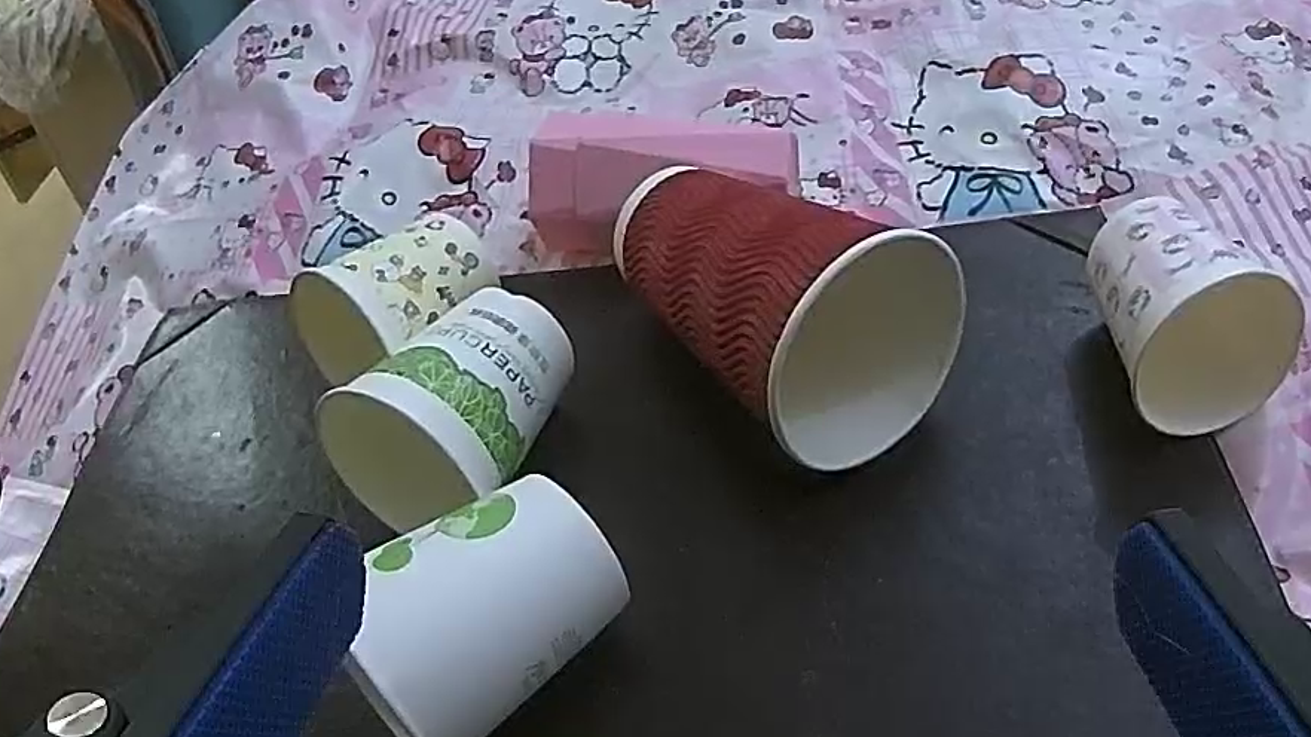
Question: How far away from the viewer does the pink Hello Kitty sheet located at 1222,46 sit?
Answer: The pink Hello Kitty sheet located at 1222,46 sits 48.0 centimetres from the camera.

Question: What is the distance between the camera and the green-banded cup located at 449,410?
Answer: The camera sees the green-banded cup located at 449,410 at a depth of 28.4 centimetres.

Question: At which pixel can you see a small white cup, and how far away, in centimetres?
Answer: 1192,329, 27.8 centimetres

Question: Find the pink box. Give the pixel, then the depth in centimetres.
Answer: 584,192, 41.3 centimetres

